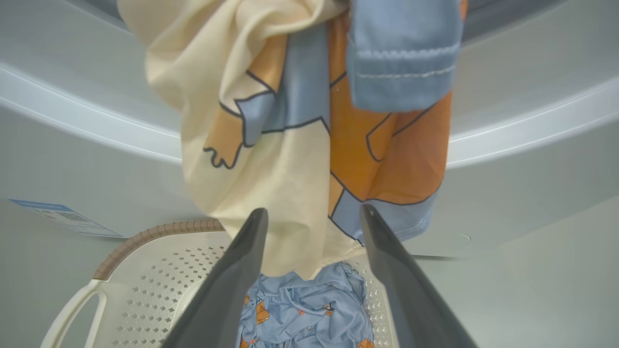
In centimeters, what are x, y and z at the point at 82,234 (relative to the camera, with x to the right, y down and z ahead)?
(-33.8, 10.1, 33.9)

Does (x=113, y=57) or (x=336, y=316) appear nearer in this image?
(x=113, y=57)

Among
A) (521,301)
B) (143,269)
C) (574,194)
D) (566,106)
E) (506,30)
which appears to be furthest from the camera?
(521,301)

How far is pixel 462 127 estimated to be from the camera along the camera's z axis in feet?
0.462

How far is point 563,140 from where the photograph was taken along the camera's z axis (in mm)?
126

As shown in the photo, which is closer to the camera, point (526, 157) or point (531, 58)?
point (531, 58)

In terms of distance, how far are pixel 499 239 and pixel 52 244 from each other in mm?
618

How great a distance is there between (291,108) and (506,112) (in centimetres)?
12.0

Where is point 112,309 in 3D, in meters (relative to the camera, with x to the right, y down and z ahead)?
(-0.181, 0.132, 0.209)

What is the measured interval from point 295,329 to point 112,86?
289 millimetres

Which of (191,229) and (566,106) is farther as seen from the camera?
(191,229)

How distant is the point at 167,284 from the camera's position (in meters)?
0.281

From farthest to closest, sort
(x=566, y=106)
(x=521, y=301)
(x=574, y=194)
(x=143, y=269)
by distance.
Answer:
(x=521, y=301) → (x=143, y=269) → (x=574, y=194) → (x=566, y=106)

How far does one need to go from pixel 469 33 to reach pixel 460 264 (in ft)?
1.323

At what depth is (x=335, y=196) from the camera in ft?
0.438

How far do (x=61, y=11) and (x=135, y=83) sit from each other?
0.133 feet

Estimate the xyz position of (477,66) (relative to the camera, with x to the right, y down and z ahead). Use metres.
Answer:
(0.079, -0.047, 0.109)

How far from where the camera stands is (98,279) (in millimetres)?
195

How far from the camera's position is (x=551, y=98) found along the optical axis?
117mm

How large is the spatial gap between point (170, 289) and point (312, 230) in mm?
264

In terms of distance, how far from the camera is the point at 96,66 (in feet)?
0.383

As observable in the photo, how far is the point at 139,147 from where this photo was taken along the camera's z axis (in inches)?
6.02

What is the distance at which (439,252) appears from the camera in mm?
344
